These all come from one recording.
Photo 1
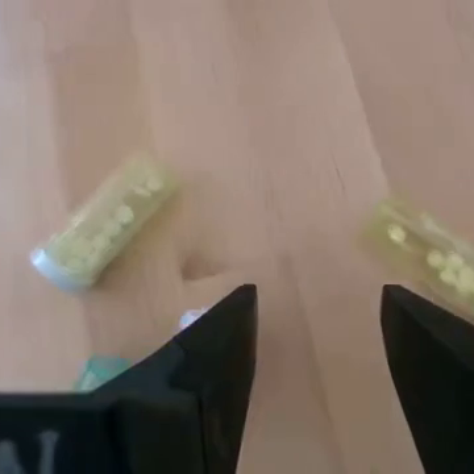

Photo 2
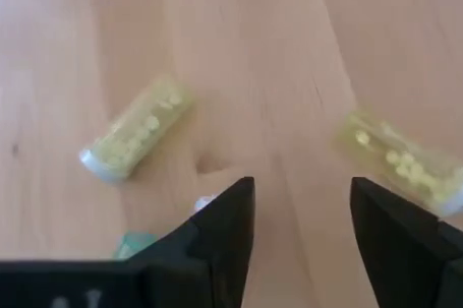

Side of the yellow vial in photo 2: left.
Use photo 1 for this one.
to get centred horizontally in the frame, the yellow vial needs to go right.
